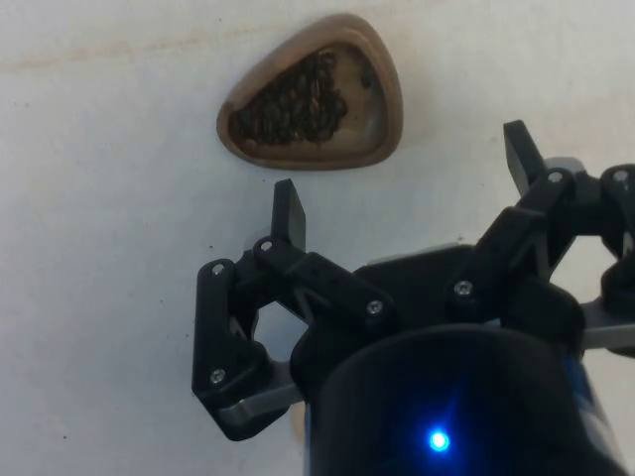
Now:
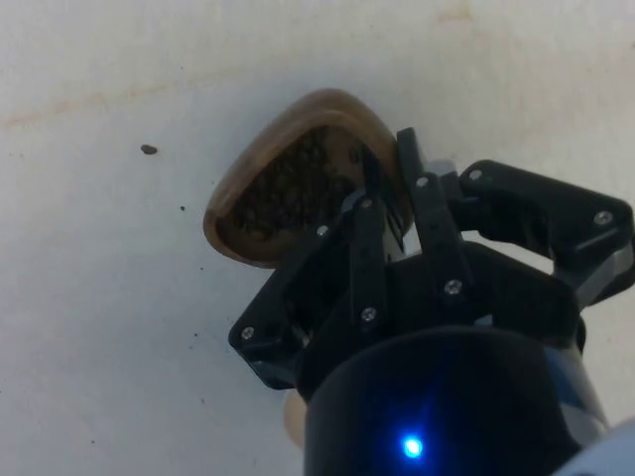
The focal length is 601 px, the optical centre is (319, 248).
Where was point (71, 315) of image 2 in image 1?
[58, 292]
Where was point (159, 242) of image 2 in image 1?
[168, 214]
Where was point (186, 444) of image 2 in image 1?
[166, 443]
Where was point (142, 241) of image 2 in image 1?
[149, 211]
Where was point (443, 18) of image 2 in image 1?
out of view
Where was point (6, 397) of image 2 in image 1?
out of view
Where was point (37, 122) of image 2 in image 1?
[49, 68]
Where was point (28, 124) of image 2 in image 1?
[39, 70]
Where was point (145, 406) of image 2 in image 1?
[127, 398]
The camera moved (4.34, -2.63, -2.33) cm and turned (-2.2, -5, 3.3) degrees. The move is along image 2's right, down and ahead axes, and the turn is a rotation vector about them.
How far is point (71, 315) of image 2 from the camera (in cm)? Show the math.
Same point in image 1: (58, 292)
Lens distortion: small
Corrected for the turn = (58, 292) rotated by (2.2, 5, -3.3) degrees = (121, 281)
Parallax in x = 121 - 71 = 50 px
Pixels from centre = 121 - 319 = -198 px
Depth = (focal length * move right - pixels from centre * move ahead) / parallax = (601 * 4.34 - (-198) * (-2.33)) / 50 = (2608.34 - 461.34) / 50 = 2147 / 50 = 42.9 cm
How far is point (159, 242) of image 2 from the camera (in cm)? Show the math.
Same point in image 1: (168, 214)
Lens distortion: small
Corrected for the turn = (168, 214) rotated by (2.2, 5, -3.3) degrees = (220, 199)
Parallax in x = 220 - 159 = 61 px
Pixels from centre = 220 - 319 = -99 px
Depth = (focal length * move right - pixels from centre * move ahead) / parallax = (601 * 4.34 - (-99) * (-2.33)) / 61 = (2608.34 - 230.67) / 61 = 2377.67 / 61 = 39.0 cm
